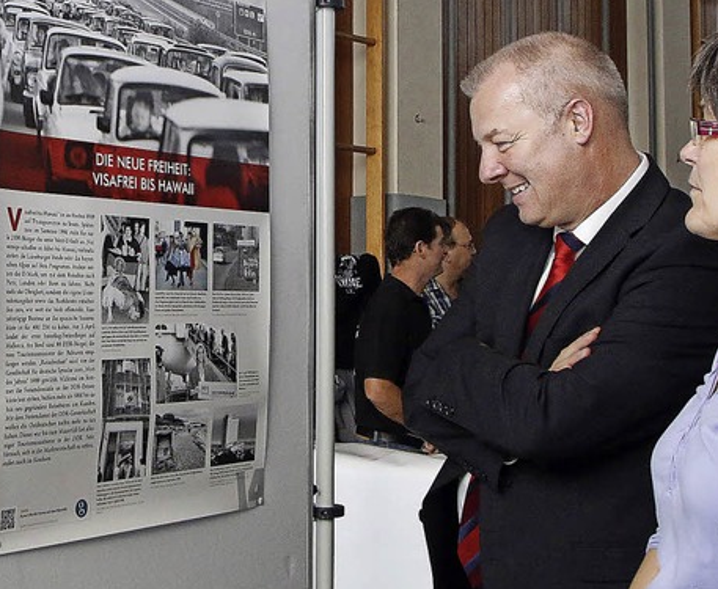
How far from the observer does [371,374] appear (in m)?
4.19

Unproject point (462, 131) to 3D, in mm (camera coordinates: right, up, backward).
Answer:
(665, 1046, -7207)

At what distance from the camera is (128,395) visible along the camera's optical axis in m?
1.73

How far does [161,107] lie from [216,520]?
69 centimetres

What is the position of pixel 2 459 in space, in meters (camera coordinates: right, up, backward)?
(-0.50, -0.23, -1.58)

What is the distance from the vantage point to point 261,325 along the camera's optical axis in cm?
195

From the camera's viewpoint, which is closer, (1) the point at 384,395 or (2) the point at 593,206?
(2) the point at 593,206

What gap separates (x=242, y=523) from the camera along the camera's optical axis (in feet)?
6.40

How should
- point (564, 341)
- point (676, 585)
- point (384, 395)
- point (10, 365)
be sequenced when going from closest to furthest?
1. point (676, 585)
2. point (10, 365)
3. point (564, 341)
4. point (384, 395)

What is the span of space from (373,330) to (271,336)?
2.26 m

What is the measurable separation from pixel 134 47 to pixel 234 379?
56 cm

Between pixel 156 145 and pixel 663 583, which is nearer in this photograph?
pixel 663 583

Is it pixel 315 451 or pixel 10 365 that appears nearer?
pixel 10 365

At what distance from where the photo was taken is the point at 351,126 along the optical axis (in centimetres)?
665

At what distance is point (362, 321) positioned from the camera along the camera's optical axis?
4.35m

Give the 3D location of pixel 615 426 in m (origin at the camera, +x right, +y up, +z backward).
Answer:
(0.40, -0.21, -1.74)

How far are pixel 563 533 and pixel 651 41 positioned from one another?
7.33 meters

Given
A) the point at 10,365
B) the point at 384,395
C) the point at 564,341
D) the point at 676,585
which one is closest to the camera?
the point at 676,585

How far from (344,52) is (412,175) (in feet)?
2.69

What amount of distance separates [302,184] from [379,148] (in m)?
4.57

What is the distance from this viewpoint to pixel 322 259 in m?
2.07

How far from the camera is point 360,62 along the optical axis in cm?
668

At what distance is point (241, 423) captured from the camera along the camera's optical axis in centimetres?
192
